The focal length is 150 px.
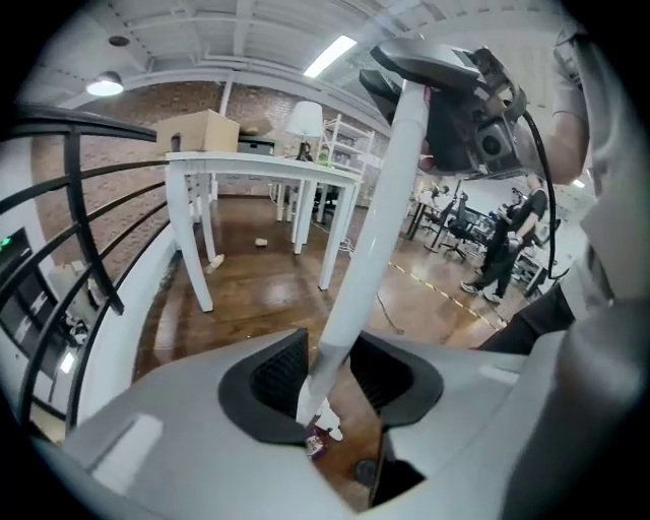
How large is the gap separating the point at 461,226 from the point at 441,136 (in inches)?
139.47

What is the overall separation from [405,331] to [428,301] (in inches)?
20.58

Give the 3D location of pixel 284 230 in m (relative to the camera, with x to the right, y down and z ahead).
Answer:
(-0.519, -0.318, 1.881)

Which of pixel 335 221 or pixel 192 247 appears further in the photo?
pixel 335 221

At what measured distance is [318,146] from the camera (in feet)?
10.362

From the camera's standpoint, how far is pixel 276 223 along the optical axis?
6.586ft

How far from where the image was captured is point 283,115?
245.6 cm

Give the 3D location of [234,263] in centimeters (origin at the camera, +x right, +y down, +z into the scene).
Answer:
(-72.7, 6.6, 110.7)

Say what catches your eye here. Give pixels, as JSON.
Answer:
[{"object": "purple wrapper", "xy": [318, 443]}]

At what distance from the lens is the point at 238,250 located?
1282 millimetres

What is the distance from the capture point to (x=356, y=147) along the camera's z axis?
3479 millimetres

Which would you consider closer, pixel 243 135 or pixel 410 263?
pixel 243 135

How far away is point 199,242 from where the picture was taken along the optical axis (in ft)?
4.102

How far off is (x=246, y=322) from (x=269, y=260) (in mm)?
620

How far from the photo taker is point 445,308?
45.42 inches

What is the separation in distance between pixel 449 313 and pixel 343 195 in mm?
1342

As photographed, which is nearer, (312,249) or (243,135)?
(243,135)

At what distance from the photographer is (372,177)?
4.276 meters
